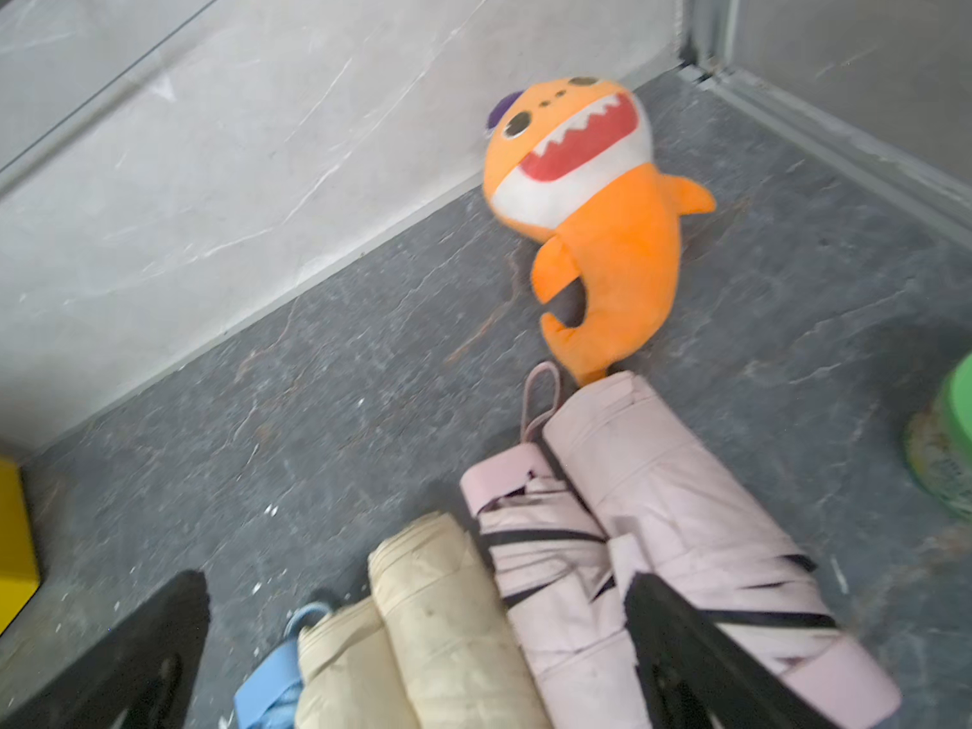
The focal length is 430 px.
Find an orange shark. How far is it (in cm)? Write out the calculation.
Pixel: (576, 187)
Endpoints: (551, 81), (655, 331)
Apparent size = sqrt((655 - 551)^2 + (331 - 81)^2) = 271 px
Real size ≈ 18.8 cm
Distance from the camera = focal length * real size / apparent size = 430 * 18.8 / 271 = 29.8 cm
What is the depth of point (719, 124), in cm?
35.7
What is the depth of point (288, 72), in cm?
35.2
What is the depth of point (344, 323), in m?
0.43
